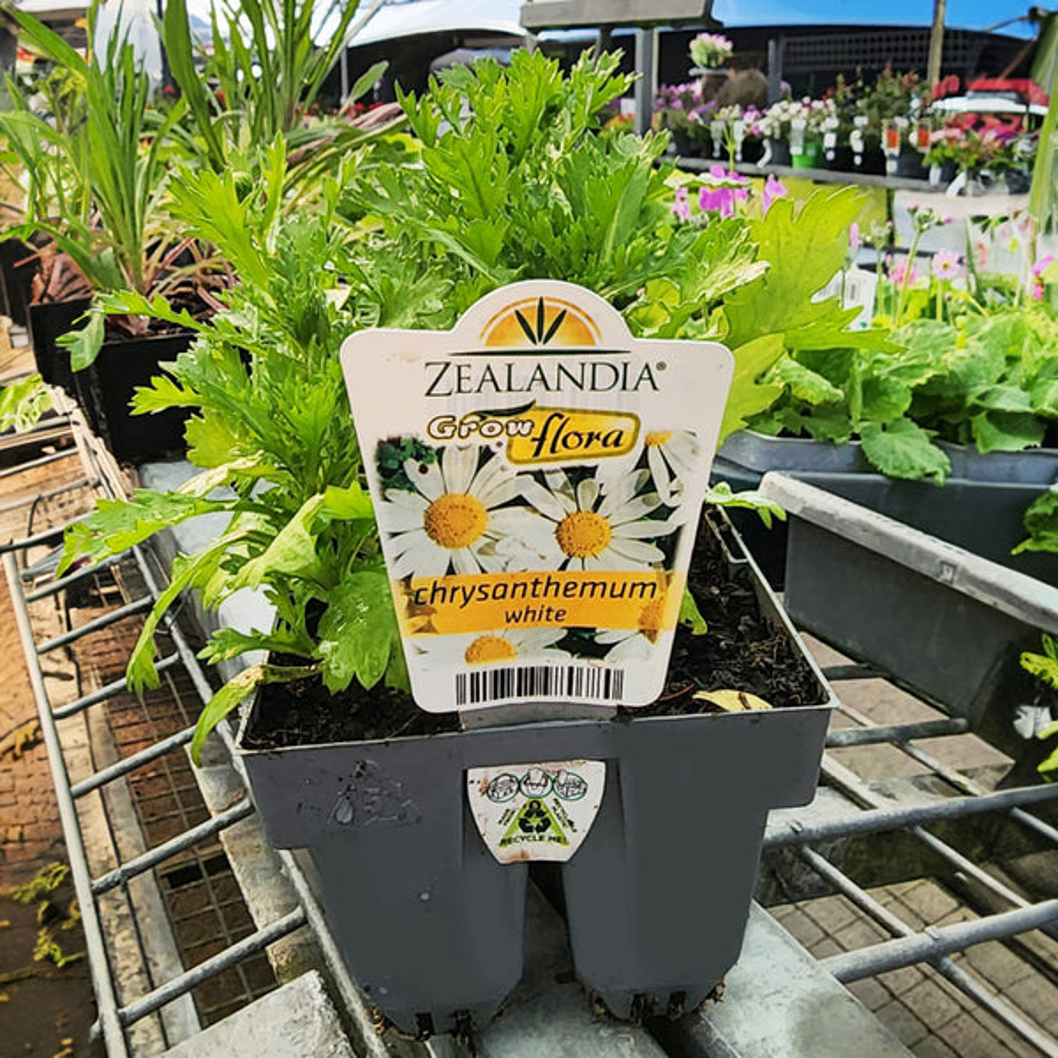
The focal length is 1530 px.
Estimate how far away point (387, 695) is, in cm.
37.2
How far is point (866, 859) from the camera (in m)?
0.572
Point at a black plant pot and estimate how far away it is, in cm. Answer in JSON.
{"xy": [610, 887], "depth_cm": 36.9}
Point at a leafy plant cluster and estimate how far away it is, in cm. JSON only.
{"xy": [424, 272], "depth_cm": 38.1}
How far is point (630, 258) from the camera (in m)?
0.368
